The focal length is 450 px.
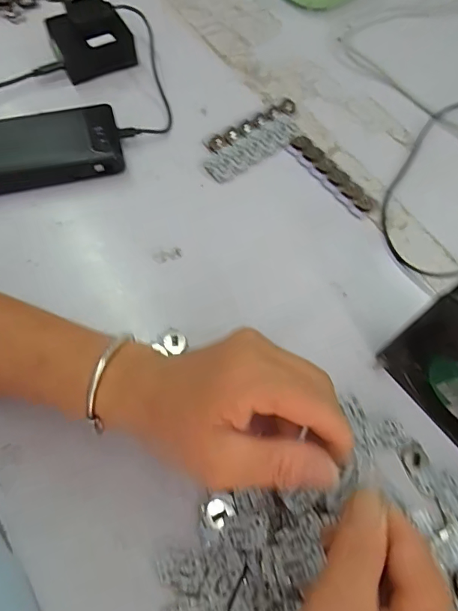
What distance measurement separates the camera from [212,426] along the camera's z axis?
215 millimetres

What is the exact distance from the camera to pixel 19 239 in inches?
15.18

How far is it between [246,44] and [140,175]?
0.746ft

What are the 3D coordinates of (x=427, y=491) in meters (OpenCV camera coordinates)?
(0.136, 0.127, 0.313)

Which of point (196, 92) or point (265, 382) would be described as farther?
point (196, 92)

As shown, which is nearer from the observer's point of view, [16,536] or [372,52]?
[16,536]

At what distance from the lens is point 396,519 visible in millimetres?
211

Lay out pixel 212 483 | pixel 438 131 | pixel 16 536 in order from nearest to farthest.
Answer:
pixel 212 483 → pixel 16 536 → pixel 438 131

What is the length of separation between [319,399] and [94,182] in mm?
304

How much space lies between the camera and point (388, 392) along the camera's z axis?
349 mm

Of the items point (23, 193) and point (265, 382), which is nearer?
point (265, 382)

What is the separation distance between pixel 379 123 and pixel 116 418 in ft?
1.30

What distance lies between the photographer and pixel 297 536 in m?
0.28

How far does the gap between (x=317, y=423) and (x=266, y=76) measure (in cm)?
41.4

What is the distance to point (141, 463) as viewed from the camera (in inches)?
12.76

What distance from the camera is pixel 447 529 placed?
0.30 m

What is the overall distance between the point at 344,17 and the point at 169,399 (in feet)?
1.76

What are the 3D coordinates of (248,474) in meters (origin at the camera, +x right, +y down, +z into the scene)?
(0.009, 0.080, 0.215)

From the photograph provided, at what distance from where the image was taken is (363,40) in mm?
539

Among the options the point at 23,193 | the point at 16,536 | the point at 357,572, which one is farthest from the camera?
the point at 23,193

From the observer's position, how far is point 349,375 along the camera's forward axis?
35.6cm

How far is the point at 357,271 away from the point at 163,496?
23.7 cm

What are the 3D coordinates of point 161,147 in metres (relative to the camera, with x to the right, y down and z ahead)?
(-0.066, -0.155, 0.433)
